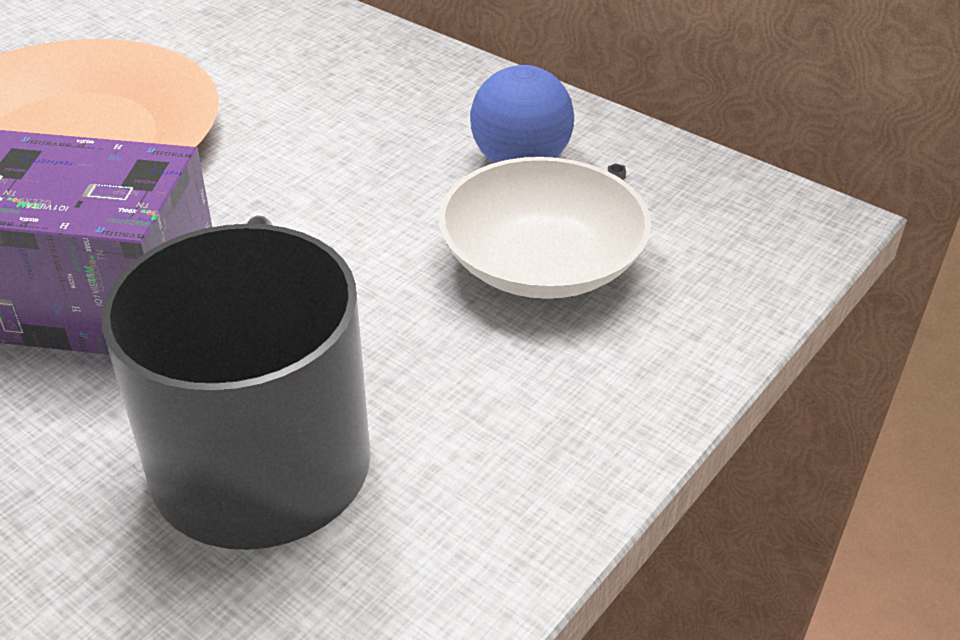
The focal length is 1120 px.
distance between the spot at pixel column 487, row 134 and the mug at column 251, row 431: 26 cm.
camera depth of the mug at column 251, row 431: 39 cm.
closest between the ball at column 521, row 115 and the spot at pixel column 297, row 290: The spot at pixel column 297, row 290.
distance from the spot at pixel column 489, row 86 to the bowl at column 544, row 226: 8 cm.
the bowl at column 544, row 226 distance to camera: 58 cm.
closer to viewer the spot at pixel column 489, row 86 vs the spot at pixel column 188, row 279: The spot at pixel column 188, row 279.
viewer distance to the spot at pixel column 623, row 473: 46 cm.
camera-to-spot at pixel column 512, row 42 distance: 79 cm.
